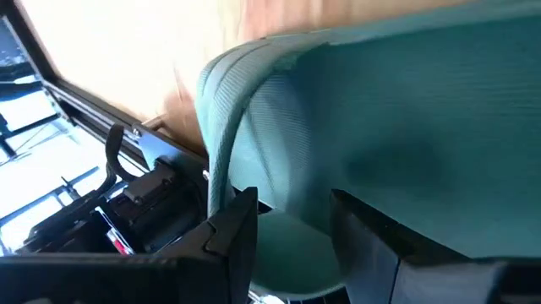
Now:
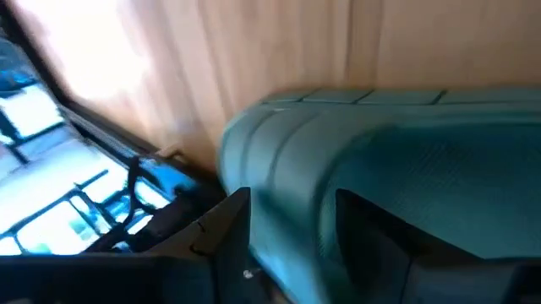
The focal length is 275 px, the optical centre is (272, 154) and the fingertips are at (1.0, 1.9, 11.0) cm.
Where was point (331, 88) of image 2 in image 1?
[307, 29]
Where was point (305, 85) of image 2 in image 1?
[283, 31]
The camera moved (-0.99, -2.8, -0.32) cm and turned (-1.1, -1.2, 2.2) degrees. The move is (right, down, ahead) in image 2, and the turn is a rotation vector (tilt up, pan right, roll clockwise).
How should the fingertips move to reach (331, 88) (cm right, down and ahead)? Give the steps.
Same point in image 1: (307, 29)
Lens distortion: small
Without the rotation = (307, 29) rotated by (1.1, 1.2, -2.2) degrees = (308, 21)
Parallax in y = 21 - 88 = -67 px
Pixels from centre = 21 - 154 = -133 px
Depth = (focal length · move down - pixels from centre · move ahead) / parallax = (275 · (-2.8) - (-133) · (-0.32)) / (-67) = (-770 - 42.56) / (-67) = -812.56 / (-67) = 12.1 cm
Right of the camera = (x - centre x) · depth / focal length = (331 - 272) · 12.1 / 275 = 2.6 cm
Down from the camera = (y - centre y) · depth / focal length = (88 - 154) · 12.1 / 275 = -2.9 cm
From the fingertips = (right, down, depth) - fingertips = (2.6, -2.9, 12.1) - (1.0, 1.9, 11.0) = (1.6, -4.8, 1.1) cm
Would closing now pinch that exact spot? no
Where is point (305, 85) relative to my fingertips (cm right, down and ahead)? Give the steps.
Same point in image 1: (283, 31)
Lens distortion: small
Without the rotation = (283, 31) rotated by (1.1, 1.2, -2.2) degrees = (284, 24)
Parallax in y = 24 - 85 = -61 px
Pixels from centre = 24 - 154 = -130 px
Depth = (focal length · move down - pixels from centre · move ahead) / parallax = (275 · (-2.8) - (-130) · (-0.32)) / (-61) = (-770 - 41.6) / (-61) = -811.6 / (-61) = 13.3 cm
Right of the camera = (x - centre x) · depth / focal length = (305 - 272) · 13.3 / 275 = 1.6 cm
Down from the camera = (y - centre y) · depth / focal length = (85 - 154) · 13.3 / 275 = -3.3 cm
From the fingertips = (right, down, depth) - fingertips = (1.6, -3.3, 13.3) - (1.0, 1.9, 11.0) = (0.6, -5.2, 2.3) cm
Would closing now pinch that exact spot? no
